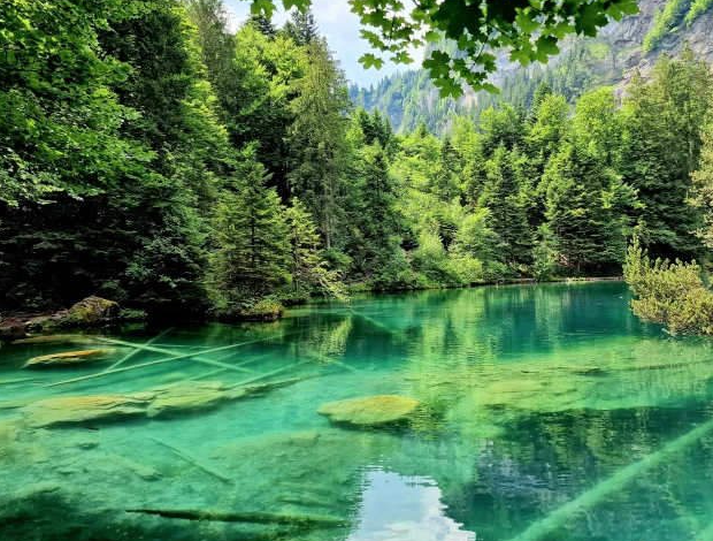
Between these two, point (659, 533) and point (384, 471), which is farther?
point (384, 471)

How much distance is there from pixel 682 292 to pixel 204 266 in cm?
1808

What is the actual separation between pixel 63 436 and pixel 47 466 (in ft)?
3.92

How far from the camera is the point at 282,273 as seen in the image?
21.3 m

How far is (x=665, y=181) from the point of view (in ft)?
147

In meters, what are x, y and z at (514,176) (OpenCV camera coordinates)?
(15.55, -9.21, 44.74)

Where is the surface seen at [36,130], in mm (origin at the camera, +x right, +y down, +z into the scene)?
(-4233, -1854, 6397)

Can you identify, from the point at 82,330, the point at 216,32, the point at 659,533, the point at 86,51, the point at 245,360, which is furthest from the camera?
the point at 216,32

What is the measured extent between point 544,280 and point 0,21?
137ft

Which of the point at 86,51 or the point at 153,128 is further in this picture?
the point at 153,128

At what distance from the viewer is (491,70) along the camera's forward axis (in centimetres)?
308

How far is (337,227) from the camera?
3302 centimetres

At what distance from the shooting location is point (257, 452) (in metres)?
6.47

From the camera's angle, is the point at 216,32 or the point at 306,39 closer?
the point at 216,32

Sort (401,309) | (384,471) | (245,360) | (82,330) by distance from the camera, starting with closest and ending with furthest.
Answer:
(384,471)
(245,360)
(82,330)
(401,309)

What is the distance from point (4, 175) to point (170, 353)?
7087 millimetres

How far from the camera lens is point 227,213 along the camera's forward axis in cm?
2008

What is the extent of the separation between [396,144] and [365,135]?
330 inches

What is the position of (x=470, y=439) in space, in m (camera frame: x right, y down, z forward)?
(1.66, 2.43, 6.63)

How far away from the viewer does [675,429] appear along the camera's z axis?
659cm

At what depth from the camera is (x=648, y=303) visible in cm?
1563

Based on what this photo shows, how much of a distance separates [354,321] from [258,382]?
9.92 m

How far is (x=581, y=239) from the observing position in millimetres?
41898
